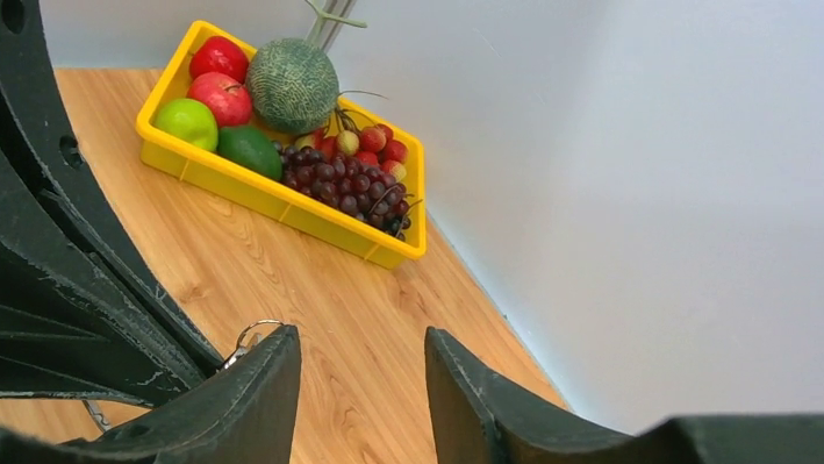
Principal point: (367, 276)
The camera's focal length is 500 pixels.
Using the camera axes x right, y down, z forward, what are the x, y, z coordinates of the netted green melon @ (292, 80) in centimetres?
(-9.2, -23.8, 60.6)
